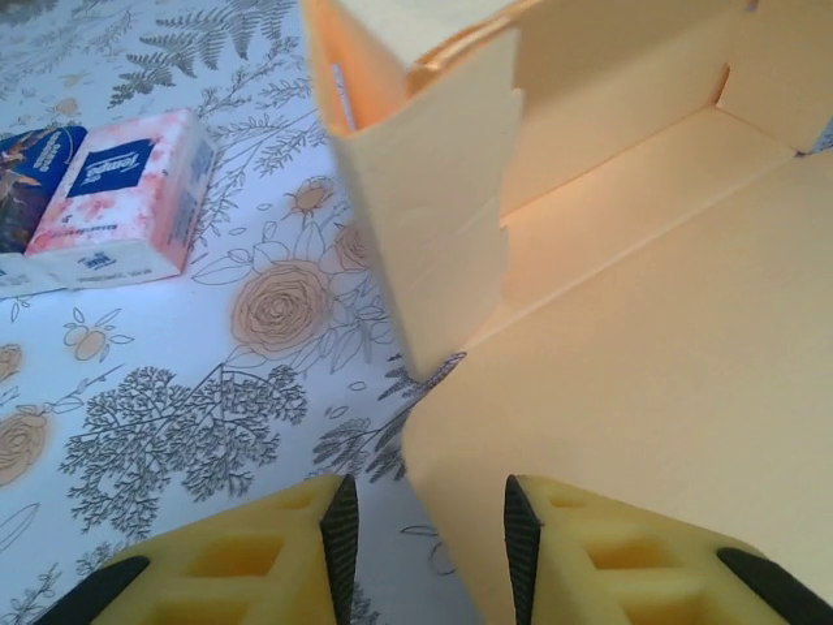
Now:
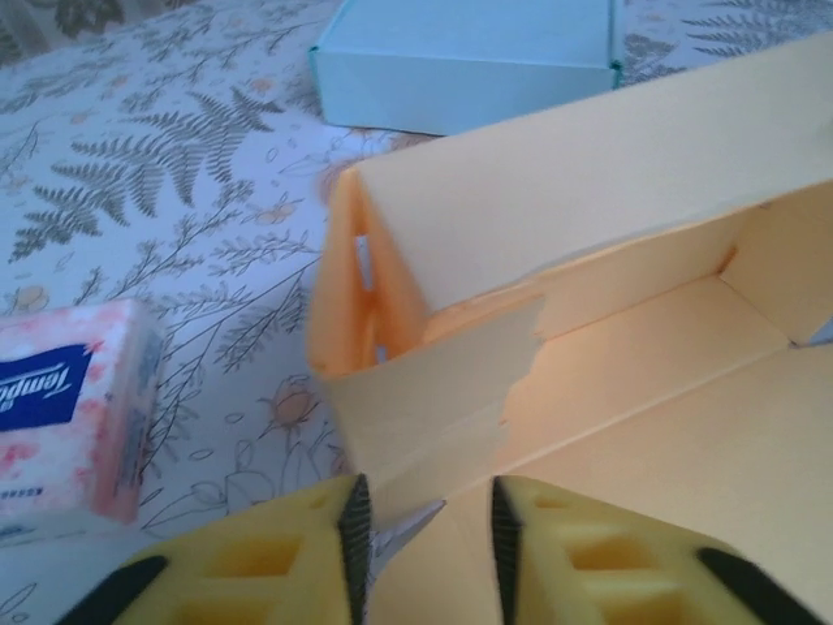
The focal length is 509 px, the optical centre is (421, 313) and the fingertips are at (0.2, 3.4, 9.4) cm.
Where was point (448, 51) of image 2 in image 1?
out of view
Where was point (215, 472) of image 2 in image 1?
[246, 242]
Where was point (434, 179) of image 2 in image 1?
out of view
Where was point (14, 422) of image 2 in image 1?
[100, 187]
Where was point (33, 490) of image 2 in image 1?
[111, 226]
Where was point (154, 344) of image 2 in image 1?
[205, 151]
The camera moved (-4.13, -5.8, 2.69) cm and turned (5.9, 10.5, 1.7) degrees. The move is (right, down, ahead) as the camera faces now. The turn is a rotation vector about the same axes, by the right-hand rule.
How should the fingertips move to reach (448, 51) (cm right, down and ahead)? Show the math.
Same point in image 1: out of view, so can't triangulate
Depth by eye ≈ 24.2 cm
Right of the camera = (x - centre x) × depth / focal length = (448 - 421) × 24.2 / 509 = 1.3 cm
Down from the camera = (y - centre y) × depth / focal length = (51 - 313) × 24.2 / 509 = -12.5 cm
Offset = (right, down, depth) - fingertips = (1.3, -12.5, 24.2) - (0.2, 3.4, 9.4) = (1.1, -15.9, 14.8) cm
If I closed now, would that point be between the fingertips? no
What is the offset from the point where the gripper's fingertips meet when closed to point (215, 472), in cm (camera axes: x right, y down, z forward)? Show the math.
Same point in image 1: (246, 242)
Lens distortion: small
Corrected for the turn = (246, 242) rotated by (-5.9, -10.5, -1.7) degrees = (134, 298)
Disparity in y = 298 - 472 = -174 px
Pixels from centre = 298 - 313 = -15 px
Depth = (focal length × move down - pixels from centre × move ahead) / disparity = (509 × (-5.8) - (-15) × 2.69) / (-174) = (-2952.2 - (-40.35)) / (-174) = -2911.85 / (-174) = 16.7 cm
Right of the camera = (x - centre x) × depth / focal length = (215 - 421) × 16.7 / 509 = -6.8 cm
Down from the camera = (y - centre y) × depth / focal length = (472 - 313) × 16.7 / 509 = 5.2 cm
Offset = (right, down, depth) - fingertips = (-6.8, 5.2, 16.7) - (0.2, 3.4, 9.4) = (-7.0, 1.8, 7.3) cm
If I closed now, would that point be between the fingertips? no
